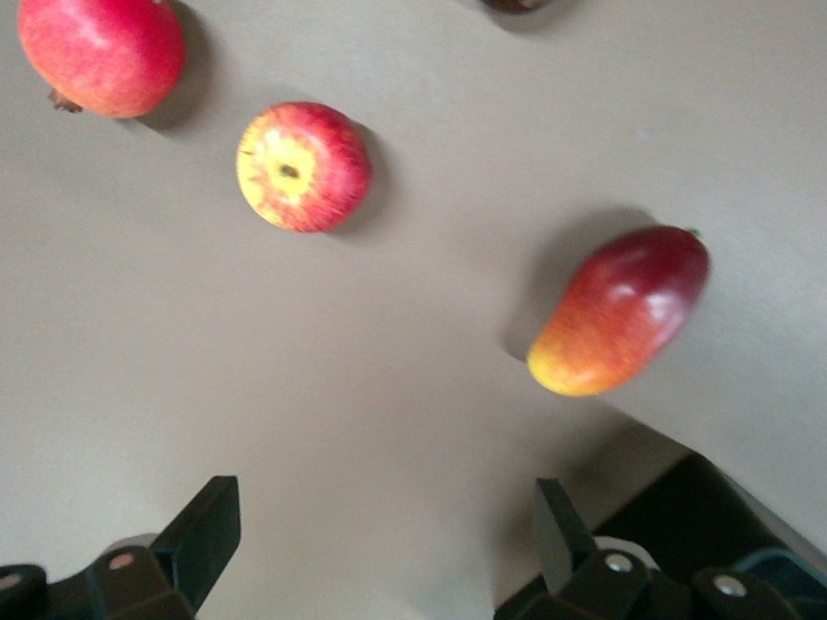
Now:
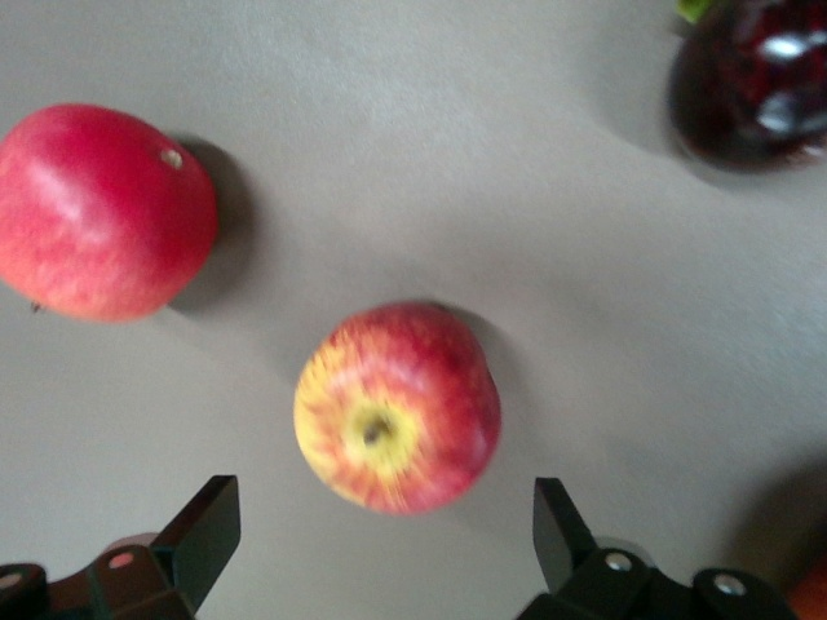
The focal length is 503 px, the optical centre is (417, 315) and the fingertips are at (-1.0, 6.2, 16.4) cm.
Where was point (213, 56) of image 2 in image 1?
out of view
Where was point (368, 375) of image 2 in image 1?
[283, 131]
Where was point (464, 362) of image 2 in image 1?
[341, 126]
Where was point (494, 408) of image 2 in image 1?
[365, 161]
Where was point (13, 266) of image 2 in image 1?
[50, 57]
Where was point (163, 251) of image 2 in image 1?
[150, 56]
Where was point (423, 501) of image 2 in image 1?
[318, 214]
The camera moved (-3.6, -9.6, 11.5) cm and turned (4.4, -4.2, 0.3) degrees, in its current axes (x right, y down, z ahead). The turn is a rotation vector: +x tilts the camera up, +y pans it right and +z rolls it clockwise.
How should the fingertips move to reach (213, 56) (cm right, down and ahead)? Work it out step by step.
In image 1: out of view, so can't triangulate
Depth by eye ≈ 20.5 cm
Right of the camera ≈ -8.4 cm
Down from the camera ≈ -10.7 cm
Offset = (right, down, depth) − fingertips = (-8.4, -10.7, 20.5) − (-1.0, 6.2, 16.4) = (-7.4, -16.9, 4.1) cm
Between the fingers? no
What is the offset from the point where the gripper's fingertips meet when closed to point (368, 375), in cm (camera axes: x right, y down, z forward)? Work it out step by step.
In image 1: (283, 131)
Lens distortion: small
Without the rotation = (283, 131) rotated by (-4.4, 4.2, -0.3) degrees = (324, 177)
Disparity in y = 177 − 375 = -198 px
Pixels from centre = 177 − 315 = -138 px
Depth = (focal length × move down − pixels from centre × move ahead) ÷ disparity = (503 × (-9.6) − (-138) × 11.5) ÷ (-198) = (-4828.8 − (-1587)) ÷ (-198) = -3241.8 ÷ (-198) = 16.4 cm
Right of the camera = (x − centre x) × depth ÷ focal length = (368 − 417) × 16.4 ÷ 503 = -1.6 cm
Down from the camera = (y − centre y) × depth ÷ focal length = (375 − 315) × 16.4 ÷ 503 = 2.0 cm
Offset = (right, down, depth) − fingertips = (-1.6, 2.0, 16.4) − (-1.0, 6.2, 16.4) = (-0.6, -4.2, 0.0) cm
Between the fingers? no
